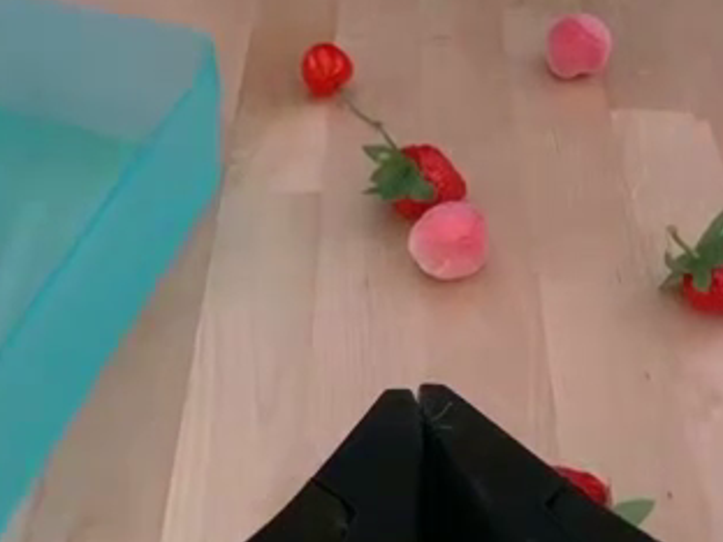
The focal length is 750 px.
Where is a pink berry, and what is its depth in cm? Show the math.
Position in the image: (446, 237)
Opposite edges: (448, 202), (448, 279)
Apparent size = 279 - 202 = 77 px
Physical size ≈ 3.1 cm
Depth = focal length · physical size / apparent size = 750 · 3.1 / 77 = 30.2 cm
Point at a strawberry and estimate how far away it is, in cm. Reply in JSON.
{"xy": [719, 272], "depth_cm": 28.9}
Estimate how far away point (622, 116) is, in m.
0.376
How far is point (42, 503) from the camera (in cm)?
26.7
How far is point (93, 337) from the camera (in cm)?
28.1
